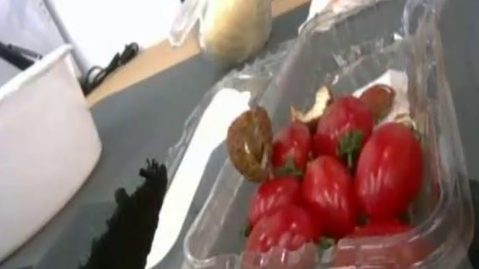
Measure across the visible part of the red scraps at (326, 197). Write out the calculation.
Real span ≈ 2.2 cm
Edge pixels: (302, 200), (355, 194)
Span in the image = √((355 - 302)² + (200 - 194)²) = 53 px
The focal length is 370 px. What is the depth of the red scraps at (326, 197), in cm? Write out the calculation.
Distance = focal length · real span / span in the image = 370 · 2.2 / 53 = 15.4 cm
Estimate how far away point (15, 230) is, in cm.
33.6
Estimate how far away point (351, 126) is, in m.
0.178
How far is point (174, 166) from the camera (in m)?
0.298
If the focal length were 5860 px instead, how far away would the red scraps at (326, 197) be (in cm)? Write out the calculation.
Distance = focal length · real span / span in the image = 5860 · 2.2 / 53 = 243.2 cm
